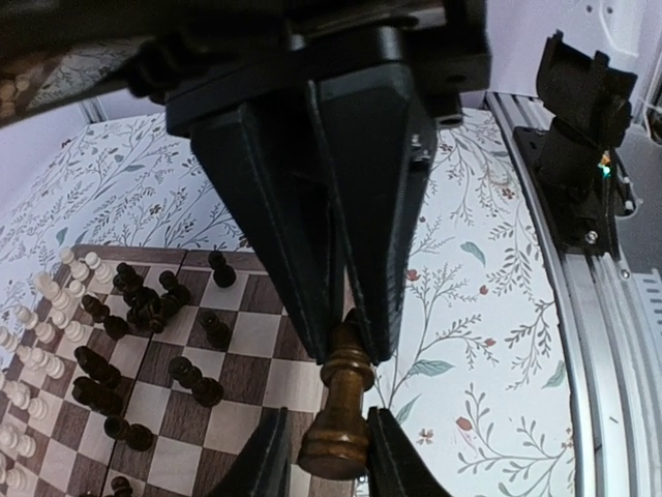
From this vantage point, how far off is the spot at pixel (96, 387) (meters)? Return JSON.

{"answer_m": 0.163}

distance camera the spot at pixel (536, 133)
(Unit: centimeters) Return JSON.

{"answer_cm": 37.0}

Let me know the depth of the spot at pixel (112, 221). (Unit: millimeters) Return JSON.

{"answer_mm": 342}

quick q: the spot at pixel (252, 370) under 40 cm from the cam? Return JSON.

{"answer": true}

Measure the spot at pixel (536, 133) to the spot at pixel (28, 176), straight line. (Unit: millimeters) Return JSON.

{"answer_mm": 787}

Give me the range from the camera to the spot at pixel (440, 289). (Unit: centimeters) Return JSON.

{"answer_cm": 25.3}

